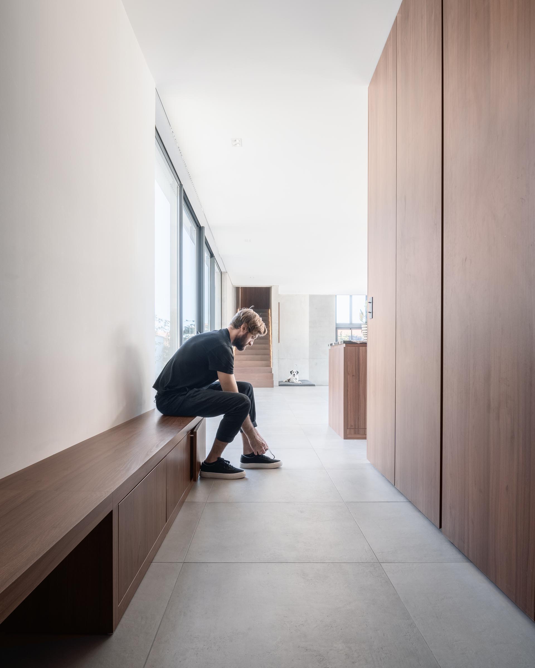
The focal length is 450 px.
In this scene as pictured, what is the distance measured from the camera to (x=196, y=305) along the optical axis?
21.2ft

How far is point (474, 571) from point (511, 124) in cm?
153

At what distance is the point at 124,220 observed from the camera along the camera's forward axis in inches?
99.0

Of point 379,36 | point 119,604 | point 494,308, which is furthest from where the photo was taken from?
point 379,36

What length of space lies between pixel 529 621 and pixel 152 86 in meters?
3.54

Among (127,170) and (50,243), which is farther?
(127,170)

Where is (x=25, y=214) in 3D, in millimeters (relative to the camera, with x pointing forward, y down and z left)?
(1480, -391, 791)

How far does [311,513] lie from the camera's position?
86.5 inches

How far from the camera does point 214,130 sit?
3.92m

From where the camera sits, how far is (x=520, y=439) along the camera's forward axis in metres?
1.38

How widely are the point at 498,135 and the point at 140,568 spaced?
6.21ft

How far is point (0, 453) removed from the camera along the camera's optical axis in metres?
1.36

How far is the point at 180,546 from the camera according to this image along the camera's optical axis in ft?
5.98

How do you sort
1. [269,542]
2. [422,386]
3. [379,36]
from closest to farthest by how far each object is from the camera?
1. [269,542]
2. [422,386]
3. [379,36]

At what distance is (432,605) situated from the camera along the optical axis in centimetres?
140

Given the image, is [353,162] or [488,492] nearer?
[488,492]

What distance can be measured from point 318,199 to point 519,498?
4.75 m

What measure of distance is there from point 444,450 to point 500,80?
1.42m

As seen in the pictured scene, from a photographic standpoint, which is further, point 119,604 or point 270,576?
point 270,576

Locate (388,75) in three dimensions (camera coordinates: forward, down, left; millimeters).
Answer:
(2840, -1626, -761)

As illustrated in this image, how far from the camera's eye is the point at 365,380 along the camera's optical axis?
13.4 feet

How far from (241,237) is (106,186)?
5.29 metres

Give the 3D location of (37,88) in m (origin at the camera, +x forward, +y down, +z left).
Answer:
(1.56, -0.84, 0.79)
